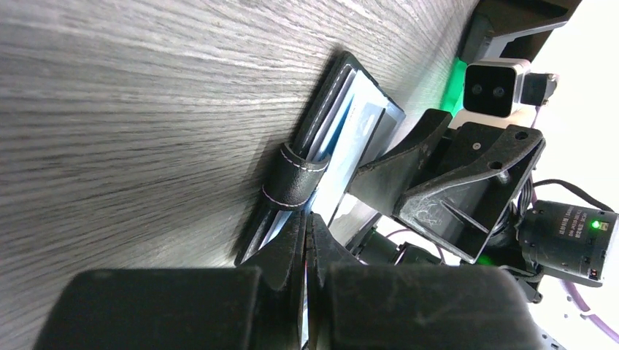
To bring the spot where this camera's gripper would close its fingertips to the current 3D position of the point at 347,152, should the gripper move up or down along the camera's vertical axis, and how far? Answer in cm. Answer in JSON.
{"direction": "up", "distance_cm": 3.1}

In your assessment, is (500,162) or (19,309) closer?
(19,309)

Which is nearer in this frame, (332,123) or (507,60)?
(332,123)

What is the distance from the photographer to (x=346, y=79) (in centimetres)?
12.3

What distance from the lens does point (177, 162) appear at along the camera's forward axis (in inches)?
3.15

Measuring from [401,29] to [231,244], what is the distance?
13.8 centimetres

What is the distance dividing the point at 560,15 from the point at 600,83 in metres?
0.508

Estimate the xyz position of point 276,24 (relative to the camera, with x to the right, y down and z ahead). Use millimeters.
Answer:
(-9, -40, 83)

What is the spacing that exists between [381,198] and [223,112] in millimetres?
169

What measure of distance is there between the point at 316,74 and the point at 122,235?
0.081m

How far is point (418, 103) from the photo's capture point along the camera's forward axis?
0.347 m

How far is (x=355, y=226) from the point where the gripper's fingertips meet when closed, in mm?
325

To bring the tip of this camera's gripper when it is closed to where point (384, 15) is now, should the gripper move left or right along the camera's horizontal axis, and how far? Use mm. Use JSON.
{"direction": "right", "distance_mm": 35}

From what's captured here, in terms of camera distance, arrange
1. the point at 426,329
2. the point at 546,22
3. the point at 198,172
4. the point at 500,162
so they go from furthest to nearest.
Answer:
the point at 546,22, the point at 500,162, the point at 198,172, the point at 426,329

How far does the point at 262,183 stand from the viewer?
5.07 inches

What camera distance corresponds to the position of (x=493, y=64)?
248 millimetres

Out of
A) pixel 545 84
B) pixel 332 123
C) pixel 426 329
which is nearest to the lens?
pixel 426 329

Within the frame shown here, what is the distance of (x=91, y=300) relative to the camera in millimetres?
32

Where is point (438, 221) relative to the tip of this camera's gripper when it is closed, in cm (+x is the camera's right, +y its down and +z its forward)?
(8.4, 1.0, 4.9)

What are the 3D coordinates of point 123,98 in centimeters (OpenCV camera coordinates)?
(-3.5, -1.5, 5.8)

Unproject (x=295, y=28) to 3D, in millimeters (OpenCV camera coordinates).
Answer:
(-4, -43, 90)

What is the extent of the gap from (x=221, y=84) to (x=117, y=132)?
2.7cm

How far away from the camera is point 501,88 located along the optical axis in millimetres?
247

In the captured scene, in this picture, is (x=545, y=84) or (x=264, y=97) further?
(x=545, y=84)

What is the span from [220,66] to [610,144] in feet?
2.798

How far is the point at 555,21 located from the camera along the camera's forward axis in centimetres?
28.1

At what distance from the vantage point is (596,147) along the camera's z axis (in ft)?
2.138
